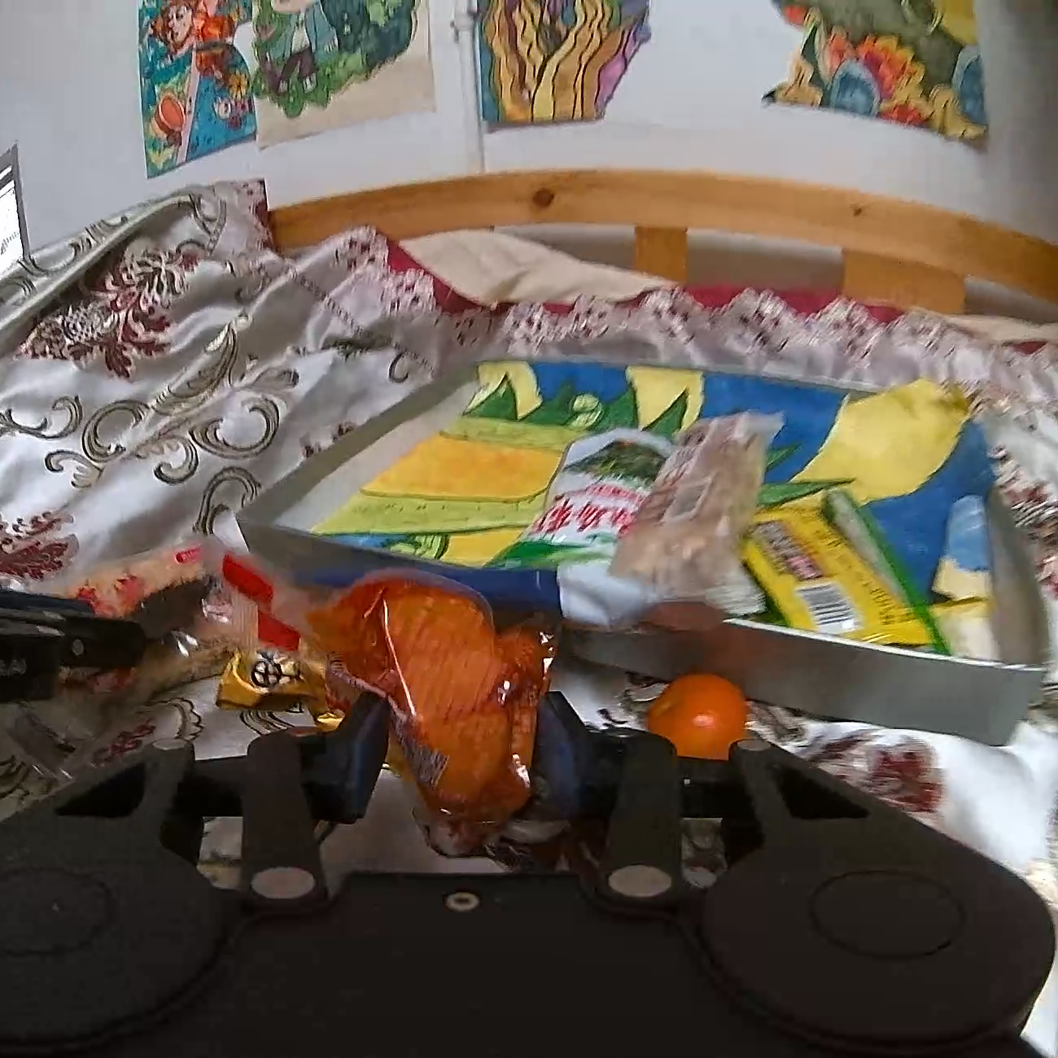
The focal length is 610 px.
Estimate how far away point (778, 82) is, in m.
0.377
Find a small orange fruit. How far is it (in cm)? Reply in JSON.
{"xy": [701, 710], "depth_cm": 17.1}
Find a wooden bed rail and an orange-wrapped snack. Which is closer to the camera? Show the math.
Wooden bed rail: at (910, 255), depth: about 36.1 cm
Orange-wrapped snack: at (462, 684), depth: about 13.2 cm
Comparison: 13.2 < 36.1
Closer to the camera: orange-wrapped snack
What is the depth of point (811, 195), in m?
0.380
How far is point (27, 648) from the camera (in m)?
0.126
